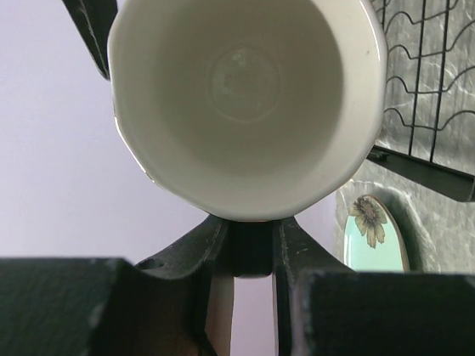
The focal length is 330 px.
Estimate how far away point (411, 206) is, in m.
0.393
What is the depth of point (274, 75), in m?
0.125
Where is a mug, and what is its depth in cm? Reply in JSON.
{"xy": [248, 62], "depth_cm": 12.4}
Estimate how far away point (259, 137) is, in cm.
12.2
